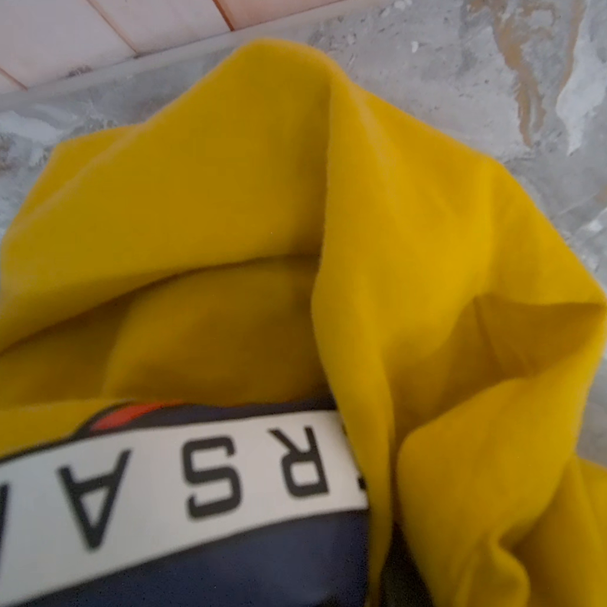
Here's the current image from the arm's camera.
### What's the move from fingertips to the mustard-yellow cloth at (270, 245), per gripper axis?
Reaching the mustard-yellow cloth means the fingers travel 17 mm to the left, 59 mm up and 28 mm forward.

